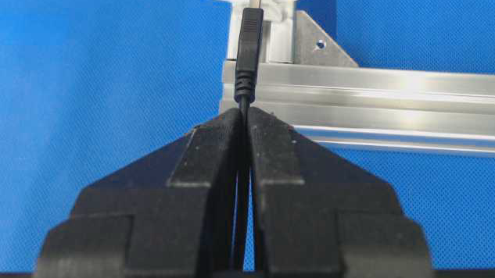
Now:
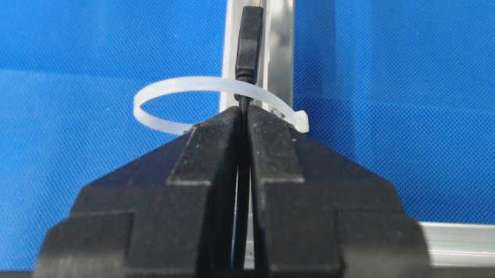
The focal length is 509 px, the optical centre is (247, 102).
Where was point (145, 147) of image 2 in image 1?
[170, 26]
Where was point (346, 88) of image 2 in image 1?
out of view
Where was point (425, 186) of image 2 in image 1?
[412, 57]
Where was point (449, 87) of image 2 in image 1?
out of view
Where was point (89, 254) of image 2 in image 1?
on the gripper
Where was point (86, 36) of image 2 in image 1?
out of view
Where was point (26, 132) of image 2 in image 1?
[67, 15]
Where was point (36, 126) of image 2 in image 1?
[76, 10]
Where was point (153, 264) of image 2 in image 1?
on the gripper
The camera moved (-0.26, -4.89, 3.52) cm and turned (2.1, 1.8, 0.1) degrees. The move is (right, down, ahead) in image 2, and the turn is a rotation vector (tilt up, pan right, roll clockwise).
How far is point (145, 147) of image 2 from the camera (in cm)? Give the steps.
In image 1: (170, 26)
Lens distortion: small
Corrected for the turn = (170, 26) rotated by (-2.1, -1.8, -0.1) degrees = (154, 45)
Parallax in y = 45 - 147 = -102 px
Pixels from centre = 45 - 102 = -57 px
Depth = (focal length × move down - pixels from centre × move ahead) / parallax = (509 × (-4.89) - (-57) × 3.52) / (-102) = (-2489.01 - (-200.64)) / (-102) = -2288.37 / (-102) = 22.4 cm
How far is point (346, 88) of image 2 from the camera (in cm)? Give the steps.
In image 1: out of view, so can't triangulate
Depth by eye ≈ 23.4 cm
